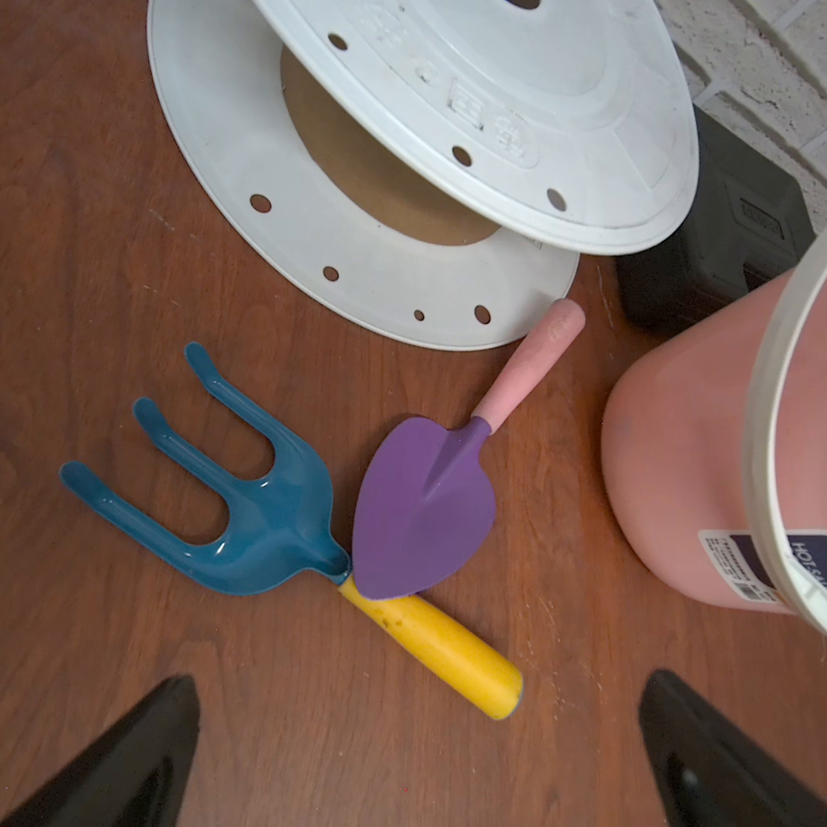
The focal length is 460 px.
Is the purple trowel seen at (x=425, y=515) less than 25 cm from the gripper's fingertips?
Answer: yes
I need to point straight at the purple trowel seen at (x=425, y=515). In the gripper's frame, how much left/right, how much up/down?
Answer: 0.2 cm to the right, then 5.4 cm down
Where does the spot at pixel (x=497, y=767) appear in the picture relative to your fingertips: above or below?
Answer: below
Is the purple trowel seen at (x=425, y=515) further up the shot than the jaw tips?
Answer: yes
